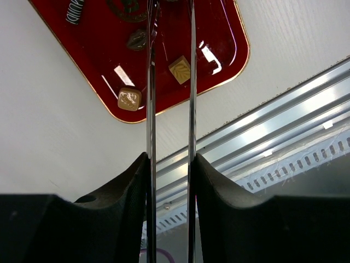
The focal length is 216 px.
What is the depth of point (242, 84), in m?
0.249
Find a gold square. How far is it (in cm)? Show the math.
Location: (180, 69)
Edge pixels: (175, 61), (188, 79)
Size in pixels = √((188 - 175)² + (79 - 61)²) = 22 px
Actual size ≈ 2.3 cm
Depth = focal length × actual size / size in pixels = 216 × 2.3 / 22 = 22.6 cm
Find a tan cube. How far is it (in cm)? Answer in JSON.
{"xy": [130, 98], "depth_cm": 24.7}
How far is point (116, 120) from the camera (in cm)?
27.7
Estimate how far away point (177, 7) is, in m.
0.209
